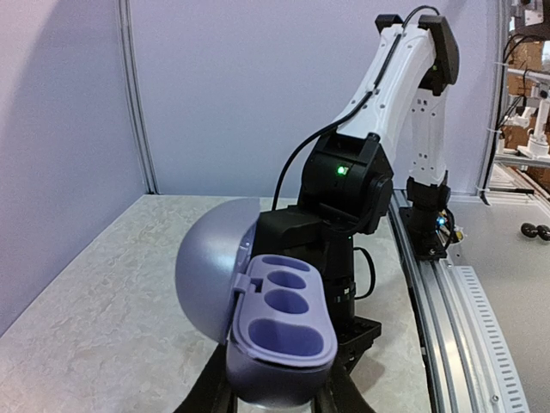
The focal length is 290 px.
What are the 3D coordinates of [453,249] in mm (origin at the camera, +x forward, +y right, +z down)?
(523, 375, 96)

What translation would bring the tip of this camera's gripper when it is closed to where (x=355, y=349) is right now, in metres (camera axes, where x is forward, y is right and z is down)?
(0.161, 0.080, 0.091)

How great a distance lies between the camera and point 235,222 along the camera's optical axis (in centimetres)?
8.9

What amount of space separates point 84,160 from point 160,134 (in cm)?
27.0

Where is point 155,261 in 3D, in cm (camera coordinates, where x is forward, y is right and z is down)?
(56.0, -24.1, 12.0)

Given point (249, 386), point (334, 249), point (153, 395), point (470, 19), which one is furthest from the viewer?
point (470, 19)

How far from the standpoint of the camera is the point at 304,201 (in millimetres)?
289

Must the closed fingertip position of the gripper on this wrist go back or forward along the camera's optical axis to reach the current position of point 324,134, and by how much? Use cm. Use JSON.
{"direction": "forward", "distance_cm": 19.1}

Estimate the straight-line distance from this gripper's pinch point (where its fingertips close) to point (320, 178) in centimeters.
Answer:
19.6

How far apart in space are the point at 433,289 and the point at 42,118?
32.94 inches

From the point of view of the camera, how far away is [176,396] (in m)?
0.303

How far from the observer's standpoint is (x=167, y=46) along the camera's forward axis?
2.325ft

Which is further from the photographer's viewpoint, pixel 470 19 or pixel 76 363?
pixel 470 19

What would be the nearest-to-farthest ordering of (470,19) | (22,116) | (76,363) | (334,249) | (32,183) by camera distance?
(334,249) < (76,363) < (22,116) < (32,183) < (470,19)

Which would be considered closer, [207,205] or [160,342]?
[160,342]

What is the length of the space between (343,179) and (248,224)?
0.177 m

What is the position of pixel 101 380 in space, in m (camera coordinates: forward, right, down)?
(0.310, -0.240, 0.250)

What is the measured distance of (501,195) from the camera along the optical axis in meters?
0.703

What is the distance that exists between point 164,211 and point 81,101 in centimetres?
36.6

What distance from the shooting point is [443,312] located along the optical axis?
1.272 feet

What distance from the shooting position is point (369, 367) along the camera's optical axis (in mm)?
327

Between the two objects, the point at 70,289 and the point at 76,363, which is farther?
the point at 70,289

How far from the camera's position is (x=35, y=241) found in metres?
0.472

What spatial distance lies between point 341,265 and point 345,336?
0.071m

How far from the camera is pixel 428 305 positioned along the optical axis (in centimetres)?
41.2

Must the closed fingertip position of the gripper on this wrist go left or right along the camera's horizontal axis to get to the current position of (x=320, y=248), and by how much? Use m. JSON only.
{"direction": "right", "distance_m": 0.040}

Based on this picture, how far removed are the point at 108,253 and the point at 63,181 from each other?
7.85 inches
